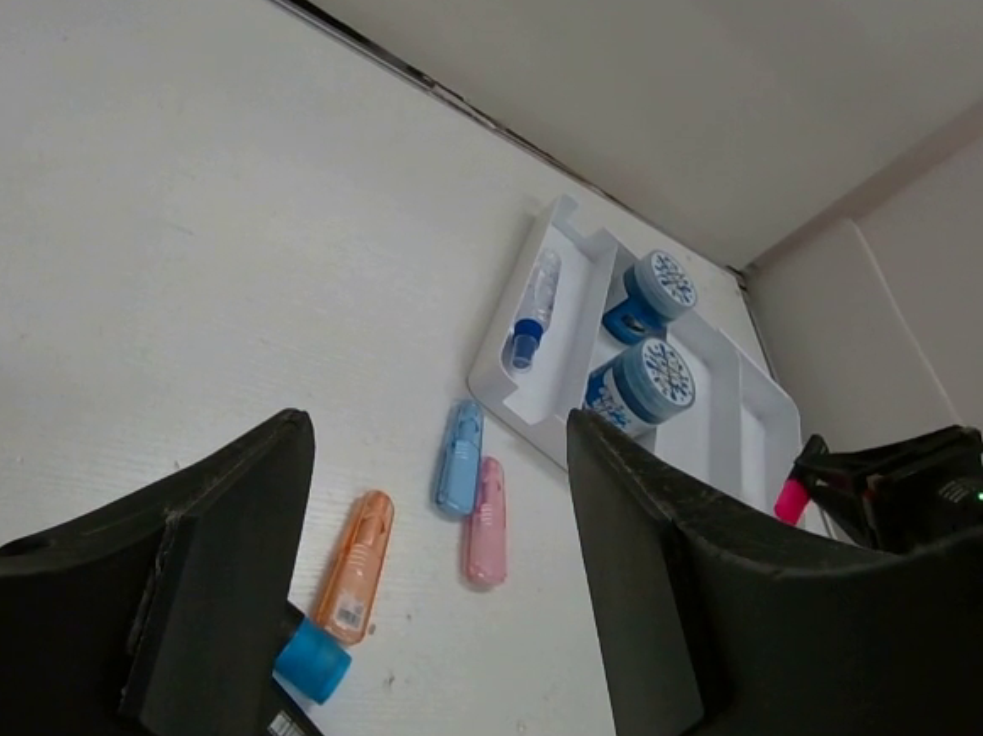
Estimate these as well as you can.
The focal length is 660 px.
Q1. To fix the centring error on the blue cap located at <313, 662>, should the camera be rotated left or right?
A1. left

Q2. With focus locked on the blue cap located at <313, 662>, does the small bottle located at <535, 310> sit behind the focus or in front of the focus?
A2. behind the focus

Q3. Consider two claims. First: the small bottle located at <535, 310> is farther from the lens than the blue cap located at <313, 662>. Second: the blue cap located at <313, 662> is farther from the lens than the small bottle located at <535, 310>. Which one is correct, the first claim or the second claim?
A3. the first claim

